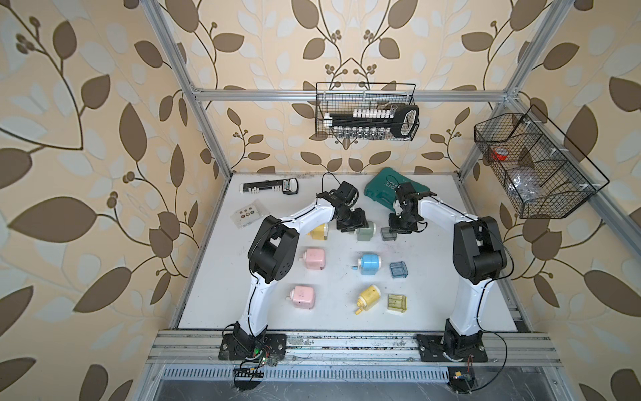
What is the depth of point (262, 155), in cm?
118.0
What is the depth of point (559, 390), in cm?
68.8
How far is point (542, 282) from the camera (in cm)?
80.6
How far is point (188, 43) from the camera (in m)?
0.818
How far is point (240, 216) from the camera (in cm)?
102.9
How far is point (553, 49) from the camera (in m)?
0.768
